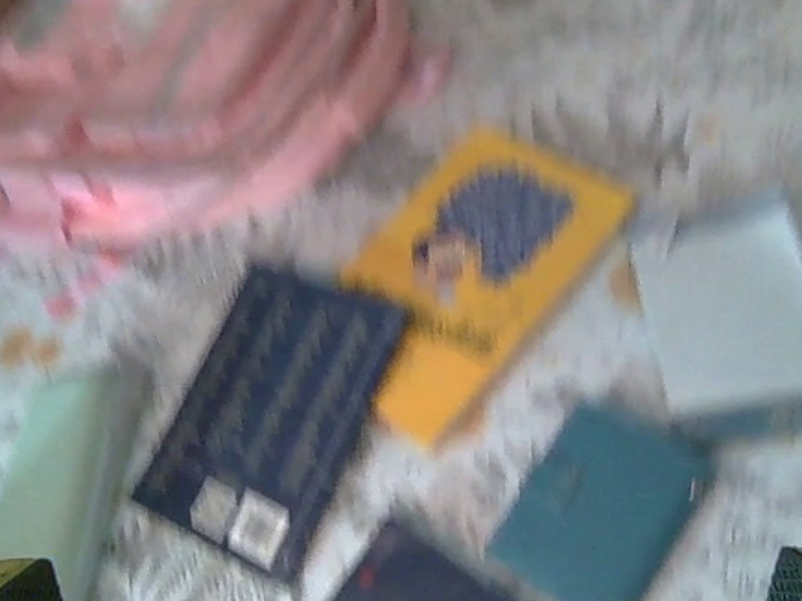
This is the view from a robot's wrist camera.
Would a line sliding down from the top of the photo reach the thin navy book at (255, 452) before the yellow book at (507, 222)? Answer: No
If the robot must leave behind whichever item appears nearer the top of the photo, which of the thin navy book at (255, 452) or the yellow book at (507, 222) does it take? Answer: The thin navy book
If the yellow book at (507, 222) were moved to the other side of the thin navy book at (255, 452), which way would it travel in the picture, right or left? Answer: Left
